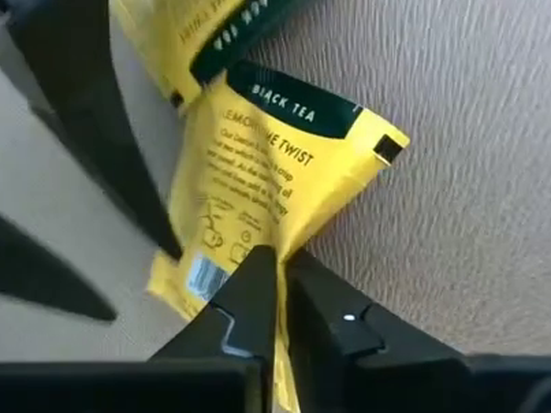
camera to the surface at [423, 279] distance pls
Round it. 11 centimeters
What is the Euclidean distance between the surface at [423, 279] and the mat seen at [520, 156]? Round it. 3 centimeters
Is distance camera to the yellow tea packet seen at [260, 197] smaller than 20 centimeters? yes
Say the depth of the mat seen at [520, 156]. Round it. 10 centimeters
